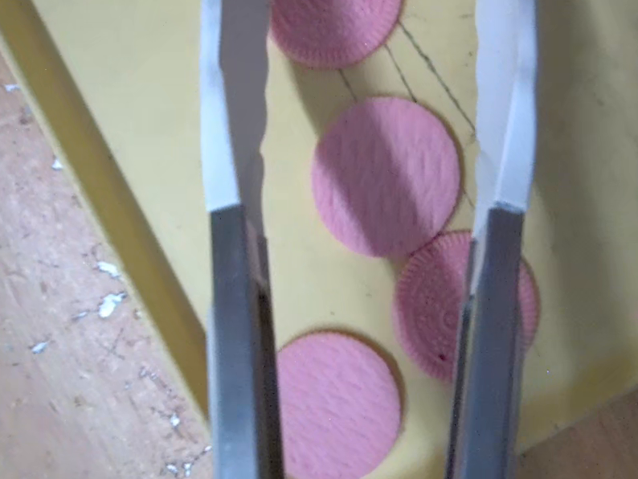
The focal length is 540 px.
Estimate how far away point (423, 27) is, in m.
0.157
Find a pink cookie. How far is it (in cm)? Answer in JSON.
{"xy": [385, 158], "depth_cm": 15.8}
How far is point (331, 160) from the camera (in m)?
0.157
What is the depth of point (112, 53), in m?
0.155
